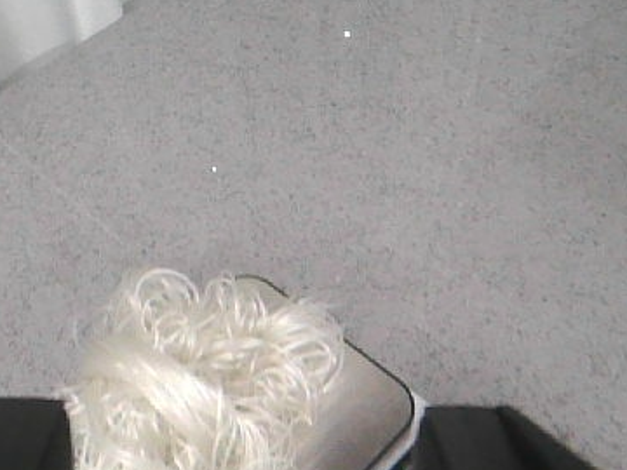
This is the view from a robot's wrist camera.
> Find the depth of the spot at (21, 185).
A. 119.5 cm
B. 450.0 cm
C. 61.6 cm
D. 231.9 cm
C. 61.6 cm
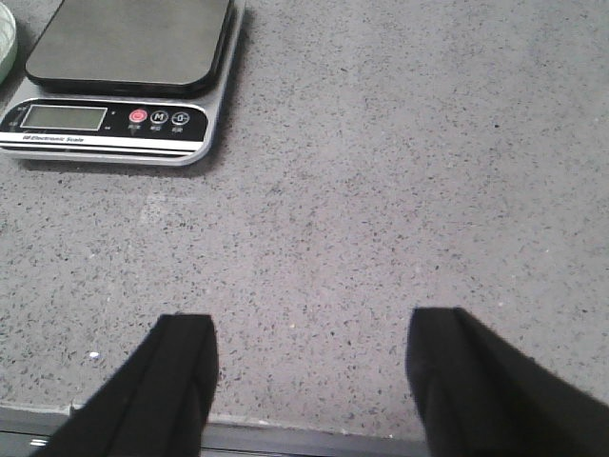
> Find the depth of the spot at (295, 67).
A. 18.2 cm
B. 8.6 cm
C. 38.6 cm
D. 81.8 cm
C. 38.6 cm
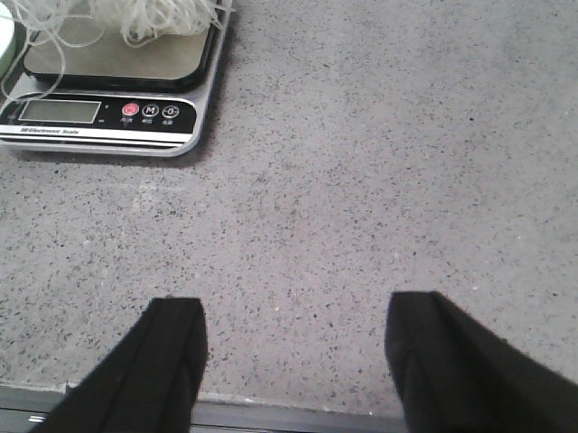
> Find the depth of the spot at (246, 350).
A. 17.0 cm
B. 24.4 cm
B. 24.4 cm
